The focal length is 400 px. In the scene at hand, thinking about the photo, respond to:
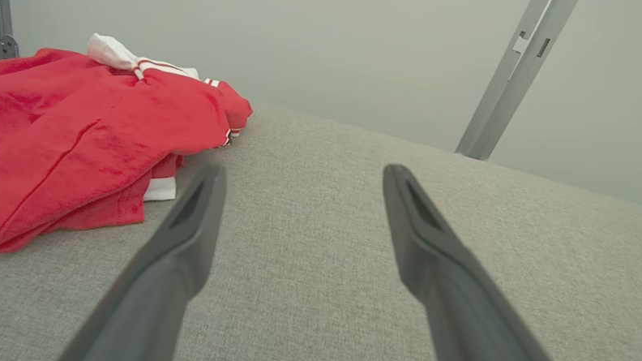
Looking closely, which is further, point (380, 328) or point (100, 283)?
point (380, 328)

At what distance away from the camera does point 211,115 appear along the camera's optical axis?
314 mm

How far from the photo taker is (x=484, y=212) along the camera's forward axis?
407 mm

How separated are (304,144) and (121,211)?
0.211 meters

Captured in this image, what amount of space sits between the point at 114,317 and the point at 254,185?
11.16 inches

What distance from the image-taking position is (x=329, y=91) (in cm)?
79.7

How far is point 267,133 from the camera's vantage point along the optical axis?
432 mm

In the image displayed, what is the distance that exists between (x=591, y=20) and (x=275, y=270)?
0.751 meters

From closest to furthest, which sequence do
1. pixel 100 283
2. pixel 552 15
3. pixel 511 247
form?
1. pixel 100 283
2. pixel 511 247
3. pixel 552 15

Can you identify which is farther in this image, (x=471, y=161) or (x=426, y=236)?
(x=471, y=161)

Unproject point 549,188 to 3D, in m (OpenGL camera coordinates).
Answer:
(0.288, -0.009, -0.524)

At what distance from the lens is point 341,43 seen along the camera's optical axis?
0.745m

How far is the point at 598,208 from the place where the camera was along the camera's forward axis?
50.9cm

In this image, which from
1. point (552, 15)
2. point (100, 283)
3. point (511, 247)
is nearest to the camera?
point (100, 283)

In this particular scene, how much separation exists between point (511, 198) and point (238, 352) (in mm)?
351

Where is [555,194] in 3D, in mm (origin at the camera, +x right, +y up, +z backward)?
(286, -16, -507)

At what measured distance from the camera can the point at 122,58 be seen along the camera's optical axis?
31.5cm

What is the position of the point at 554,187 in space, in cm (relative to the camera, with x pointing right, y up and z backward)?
(29.7, -0.8, -53.0)

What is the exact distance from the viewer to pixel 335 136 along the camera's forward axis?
0.471 m

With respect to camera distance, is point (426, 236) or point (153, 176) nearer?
point (426, 236)

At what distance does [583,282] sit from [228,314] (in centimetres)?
30.1

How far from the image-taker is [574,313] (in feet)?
1.060

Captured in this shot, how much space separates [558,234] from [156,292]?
434mm
